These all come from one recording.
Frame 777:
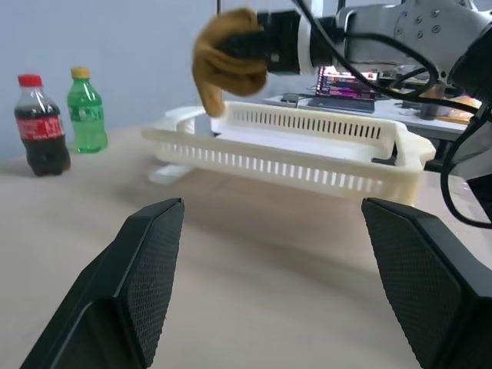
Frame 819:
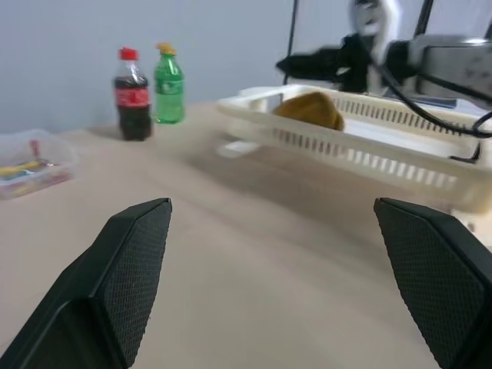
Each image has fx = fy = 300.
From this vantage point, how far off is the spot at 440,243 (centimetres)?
6.8
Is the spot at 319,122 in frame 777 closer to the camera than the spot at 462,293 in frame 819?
No.
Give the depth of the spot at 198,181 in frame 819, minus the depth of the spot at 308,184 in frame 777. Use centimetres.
8.3
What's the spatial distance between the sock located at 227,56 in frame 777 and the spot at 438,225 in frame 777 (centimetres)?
27.6
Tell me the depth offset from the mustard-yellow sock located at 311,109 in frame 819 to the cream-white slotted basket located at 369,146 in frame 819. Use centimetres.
-6.9
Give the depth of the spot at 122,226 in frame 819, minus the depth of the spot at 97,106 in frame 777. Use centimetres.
-47.6
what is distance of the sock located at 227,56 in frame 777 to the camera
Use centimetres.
30.2
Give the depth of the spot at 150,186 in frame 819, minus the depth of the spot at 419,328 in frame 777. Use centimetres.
32.7
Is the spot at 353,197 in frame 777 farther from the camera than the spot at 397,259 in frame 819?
Yes.
